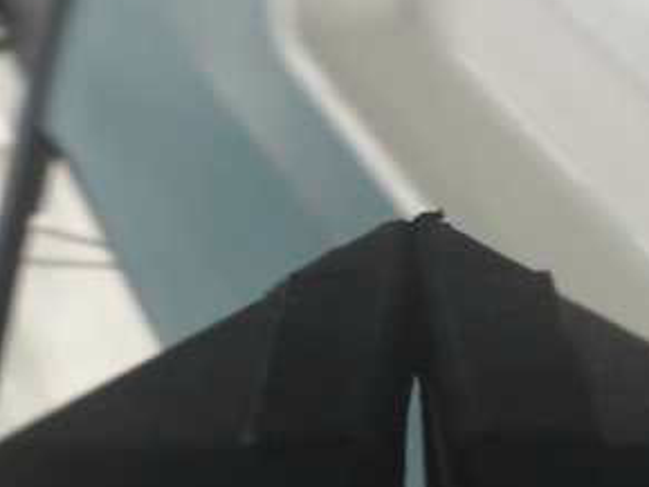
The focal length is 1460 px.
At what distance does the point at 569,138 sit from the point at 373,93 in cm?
7.9

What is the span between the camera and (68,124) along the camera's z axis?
776mm

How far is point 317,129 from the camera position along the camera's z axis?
548 mm

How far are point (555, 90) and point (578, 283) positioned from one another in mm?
62

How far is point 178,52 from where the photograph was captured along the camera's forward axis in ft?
2.154

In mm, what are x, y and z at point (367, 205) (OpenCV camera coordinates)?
(15, -14, 518)

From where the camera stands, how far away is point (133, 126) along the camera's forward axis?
0.701 m

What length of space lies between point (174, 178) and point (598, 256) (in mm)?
302

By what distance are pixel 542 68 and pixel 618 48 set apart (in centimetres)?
3.4

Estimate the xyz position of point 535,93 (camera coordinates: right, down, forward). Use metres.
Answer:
(0.062, -0.045, 0.429)

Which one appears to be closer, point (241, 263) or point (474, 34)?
point (474, 34)

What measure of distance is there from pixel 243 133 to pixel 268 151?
0.94 inches

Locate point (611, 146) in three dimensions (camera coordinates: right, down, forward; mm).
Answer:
(79, -27, 400)

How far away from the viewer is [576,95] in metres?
0.414

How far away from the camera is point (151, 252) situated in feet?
2.251

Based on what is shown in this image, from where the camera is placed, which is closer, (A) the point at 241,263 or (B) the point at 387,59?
(B) the point at 387,59

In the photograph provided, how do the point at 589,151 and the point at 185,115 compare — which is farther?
the point at 185,115

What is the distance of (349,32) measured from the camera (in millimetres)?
492

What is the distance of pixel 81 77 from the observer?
758mm

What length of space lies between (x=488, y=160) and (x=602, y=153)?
43 millimetres

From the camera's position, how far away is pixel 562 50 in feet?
1.375
